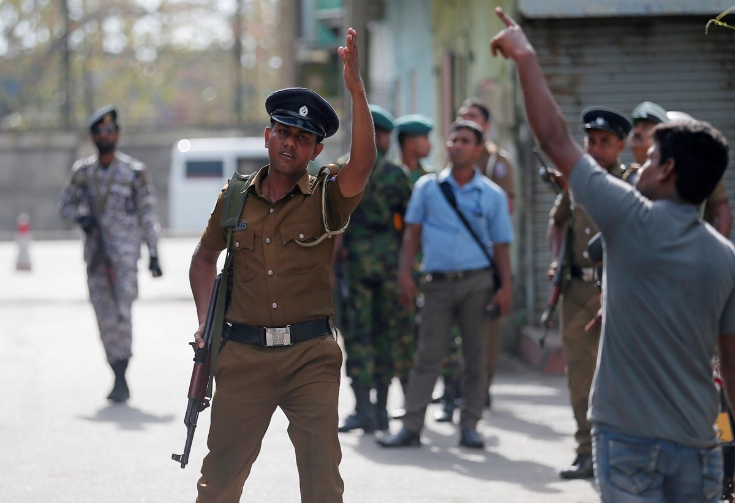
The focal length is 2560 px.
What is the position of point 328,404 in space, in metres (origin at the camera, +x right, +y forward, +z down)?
(-0.15, 9.54, 0.57)

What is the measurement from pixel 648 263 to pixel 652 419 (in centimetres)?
44

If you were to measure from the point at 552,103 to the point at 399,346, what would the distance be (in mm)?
10486

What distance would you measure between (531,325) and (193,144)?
4993 cm

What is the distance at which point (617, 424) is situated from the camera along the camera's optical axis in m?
7.32

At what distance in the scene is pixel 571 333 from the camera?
45.6ft

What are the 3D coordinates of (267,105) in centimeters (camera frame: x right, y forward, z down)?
(-38, 970, -55)

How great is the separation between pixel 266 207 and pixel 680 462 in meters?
2.88

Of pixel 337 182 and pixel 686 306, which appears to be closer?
pixel 686 306

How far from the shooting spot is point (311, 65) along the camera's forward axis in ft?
211

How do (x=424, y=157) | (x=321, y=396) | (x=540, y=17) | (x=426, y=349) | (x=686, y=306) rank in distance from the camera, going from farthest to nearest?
(x=540, y=17), (x=424, y=157), (x=426, y=349), (x=321, y=396), (x=686, y=306)

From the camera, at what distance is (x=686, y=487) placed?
7246 millimetres

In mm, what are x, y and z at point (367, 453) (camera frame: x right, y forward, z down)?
(2, 15508, 1222)

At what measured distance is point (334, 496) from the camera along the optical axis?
931cm

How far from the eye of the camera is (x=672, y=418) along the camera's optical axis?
7.22 meters

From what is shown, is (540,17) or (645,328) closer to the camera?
(645,328)

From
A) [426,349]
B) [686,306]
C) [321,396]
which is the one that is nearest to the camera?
[686,306]

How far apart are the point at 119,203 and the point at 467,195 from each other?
4.20 meters

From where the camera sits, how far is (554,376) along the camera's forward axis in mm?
21656

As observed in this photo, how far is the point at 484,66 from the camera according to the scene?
90.3ft

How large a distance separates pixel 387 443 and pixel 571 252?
2.31 meters

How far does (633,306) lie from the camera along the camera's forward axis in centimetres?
736

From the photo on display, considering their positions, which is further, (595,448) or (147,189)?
(147,189)
